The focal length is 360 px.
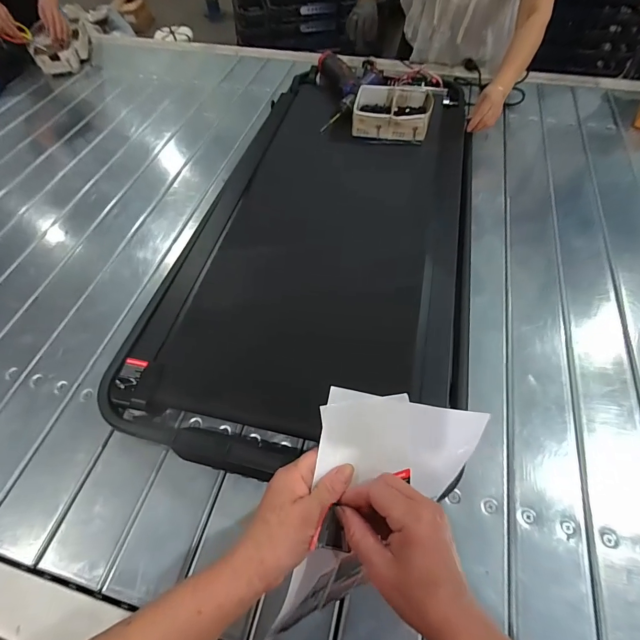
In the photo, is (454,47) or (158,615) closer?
(158,615)

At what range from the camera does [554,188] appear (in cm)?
93.1

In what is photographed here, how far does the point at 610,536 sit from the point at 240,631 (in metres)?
0.489

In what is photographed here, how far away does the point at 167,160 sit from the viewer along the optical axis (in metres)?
1.042

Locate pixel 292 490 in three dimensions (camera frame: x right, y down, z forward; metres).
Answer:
(-0.022, 0.132, 0.282)

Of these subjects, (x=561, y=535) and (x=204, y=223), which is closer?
(x=561, y=535)

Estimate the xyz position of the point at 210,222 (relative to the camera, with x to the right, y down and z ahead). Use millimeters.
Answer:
(-226, -201, 747)

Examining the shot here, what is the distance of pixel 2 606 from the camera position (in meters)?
0.459

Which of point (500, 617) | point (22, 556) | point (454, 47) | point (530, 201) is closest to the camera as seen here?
point (500, 617)

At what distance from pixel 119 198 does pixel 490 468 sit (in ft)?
3.342

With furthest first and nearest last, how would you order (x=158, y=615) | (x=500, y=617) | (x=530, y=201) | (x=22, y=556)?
1. (x=530, y=201)
2. (x=22, y=556)
3. (x=500, y=617)
4. (x=158, y=615)

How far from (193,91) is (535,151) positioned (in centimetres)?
113.9

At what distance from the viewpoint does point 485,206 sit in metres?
0.866

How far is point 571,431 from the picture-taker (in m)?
0.561

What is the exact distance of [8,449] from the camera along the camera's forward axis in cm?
57.0

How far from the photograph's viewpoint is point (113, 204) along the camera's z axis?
0.930 meters

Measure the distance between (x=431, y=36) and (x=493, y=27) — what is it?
195 mm

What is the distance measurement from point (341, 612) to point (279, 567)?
0.274m

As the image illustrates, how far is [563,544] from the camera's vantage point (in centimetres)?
47.8

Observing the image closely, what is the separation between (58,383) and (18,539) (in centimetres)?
23.3

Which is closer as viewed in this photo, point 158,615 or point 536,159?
point 158,615

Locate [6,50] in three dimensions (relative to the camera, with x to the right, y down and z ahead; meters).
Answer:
(-1.241, -1.069, 1.441)

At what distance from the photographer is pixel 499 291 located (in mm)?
717
